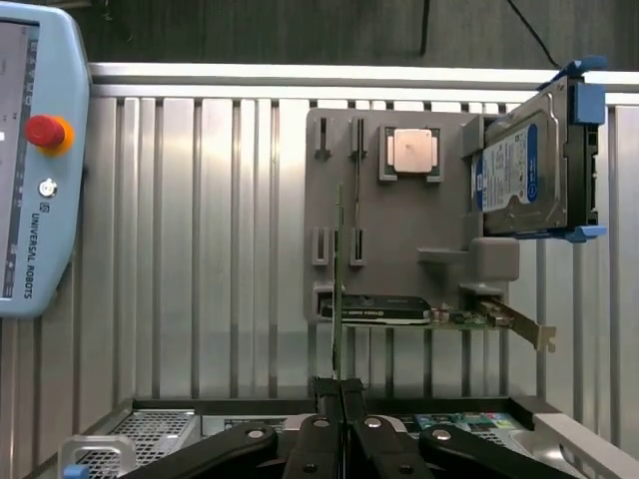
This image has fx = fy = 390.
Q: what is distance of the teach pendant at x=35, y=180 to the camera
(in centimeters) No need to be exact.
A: The teach pendant at x=35, y=180 sits about 37 cm away.
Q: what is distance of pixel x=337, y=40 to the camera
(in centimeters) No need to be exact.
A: Pixel x=337, y=40 sits about 126 cm away.
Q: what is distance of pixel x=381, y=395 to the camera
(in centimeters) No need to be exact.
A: Pixel x=381, y=395 sits about 40 cm away.
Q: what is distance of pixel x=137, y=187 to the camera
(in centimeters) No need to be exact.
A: Pixel x=137, y=187 sits about 40 cm away.
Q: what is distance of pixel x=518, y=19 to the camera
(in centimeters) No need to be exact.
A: Pixel x=518, y=19 sits about 130 cm away.
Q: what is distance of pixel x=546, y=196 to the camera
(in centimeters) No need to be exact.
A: Pixel x=546, y=196 sits about 27 cm away.
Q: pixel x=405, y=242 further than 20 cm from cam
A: yes
